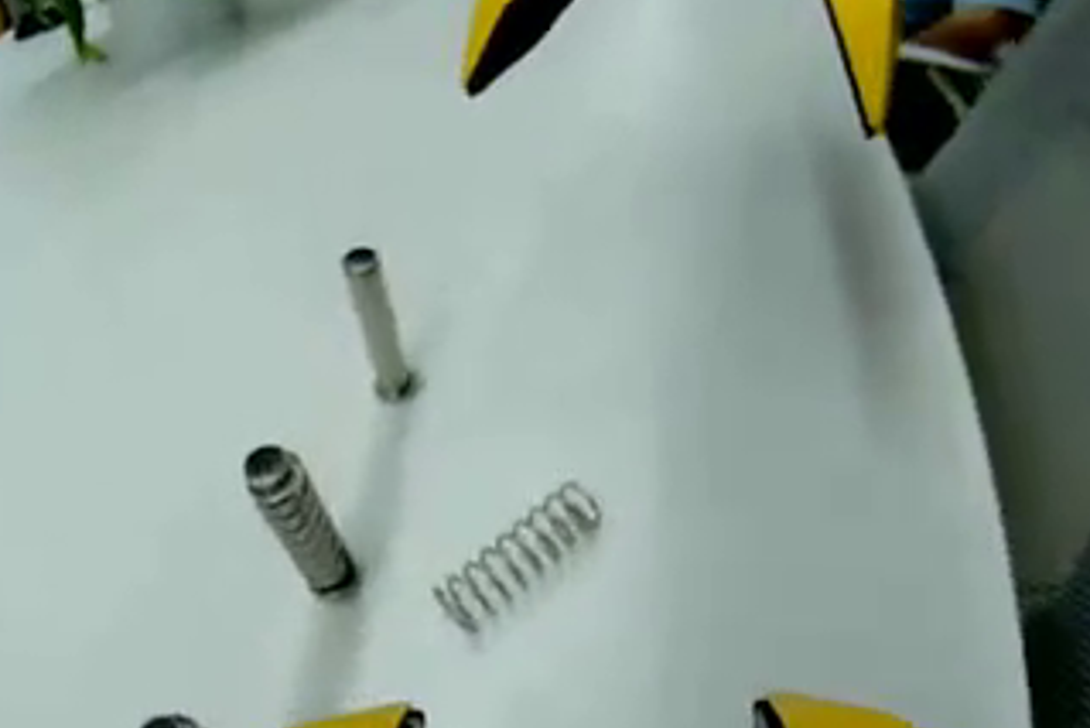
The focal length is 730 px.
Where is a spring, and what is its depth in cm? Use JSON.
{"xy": [562, 521], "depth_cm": 21.7}
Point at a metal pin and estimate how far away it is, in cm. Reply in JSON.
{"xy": [363, 271], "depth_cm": 21.5}
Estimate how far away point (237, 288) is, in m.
0.301
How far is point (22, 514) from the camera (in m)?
0.219
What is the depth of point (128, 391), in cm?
26.1
